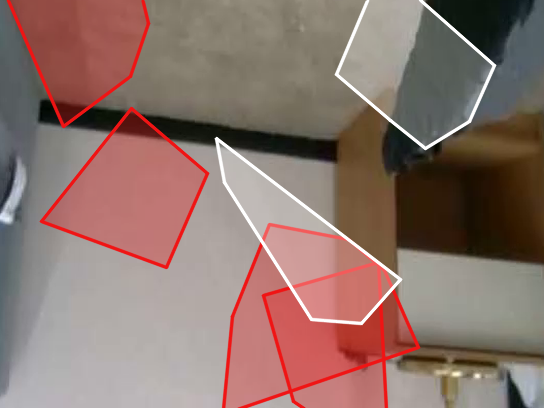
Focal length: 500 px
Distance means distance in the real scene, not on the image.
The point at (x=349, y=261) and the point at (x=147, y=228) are 53 cm apart.
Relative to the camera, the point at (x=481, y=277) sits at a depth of 116 cm.
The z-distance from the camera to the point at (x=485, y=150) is 129 cm.
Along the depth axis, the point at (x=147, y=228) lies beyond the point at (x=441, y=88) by 123 cm.
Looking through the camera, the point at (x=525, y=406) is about 148 cm away.
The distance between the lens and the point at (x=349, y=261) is 134 cm.
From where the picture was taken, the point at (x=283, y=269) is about 140 cm away.
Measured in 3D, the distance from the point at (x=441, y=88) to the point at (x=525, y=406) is 159 cm.
